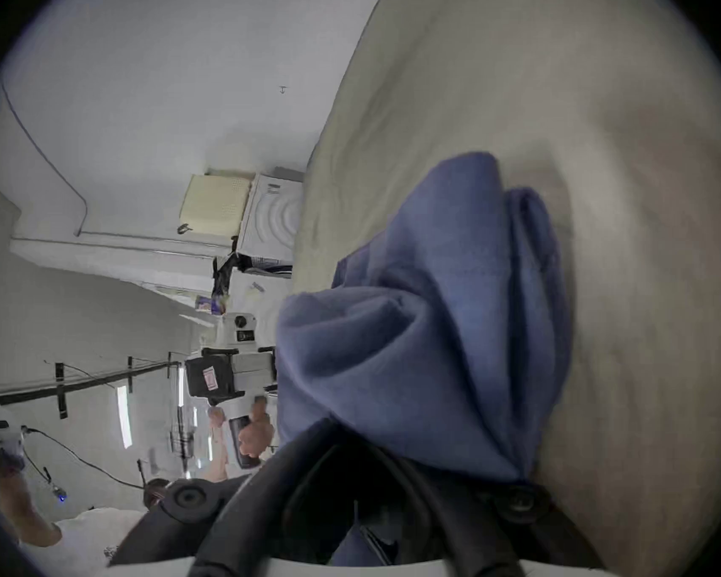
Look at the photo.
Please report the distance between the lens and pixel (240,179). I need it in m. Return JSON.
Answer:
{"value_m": 1.41}
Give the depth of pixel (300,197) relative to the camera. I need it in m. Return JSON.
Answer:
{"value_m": 1.40}
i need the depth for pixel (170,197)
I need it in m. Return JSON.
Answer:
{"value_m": 1.66}
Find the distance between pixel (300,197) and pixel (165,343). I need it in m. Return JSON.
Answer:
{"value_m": 4.17}
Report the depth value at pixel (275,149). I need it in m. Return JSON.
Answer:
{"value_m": 1.28}
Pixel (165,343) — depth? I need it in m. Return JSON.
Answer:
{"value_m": 3.46}
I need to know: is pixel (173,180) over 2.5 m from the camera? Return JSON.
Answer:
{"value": false}
